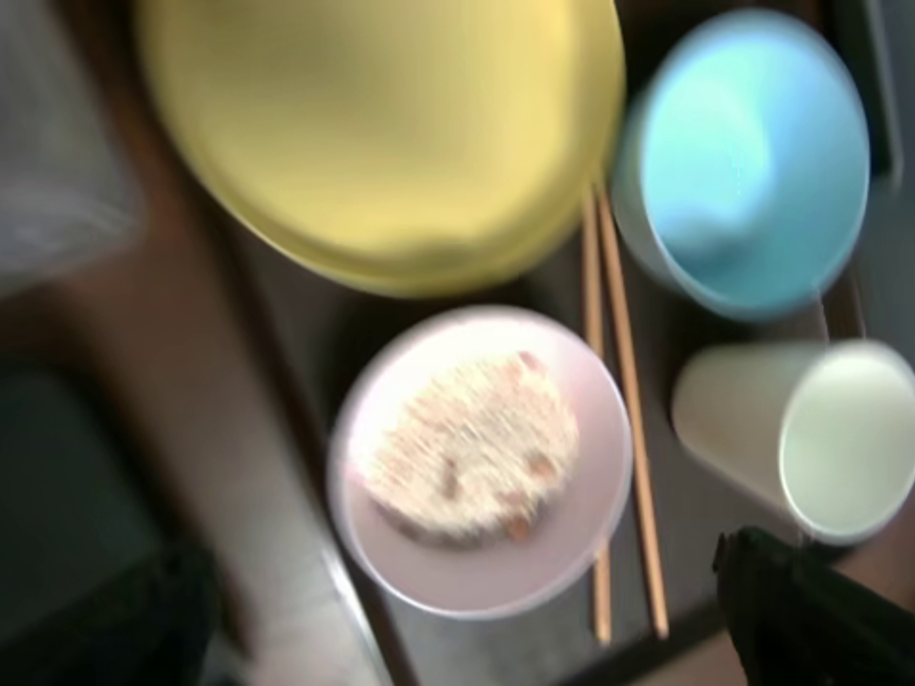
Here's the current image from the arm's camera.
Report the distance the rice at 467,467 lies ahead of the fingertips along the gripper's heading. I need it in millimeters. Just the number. 157
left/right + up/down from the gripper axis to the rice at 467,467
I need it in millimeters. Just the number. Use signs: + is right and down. 3, 102
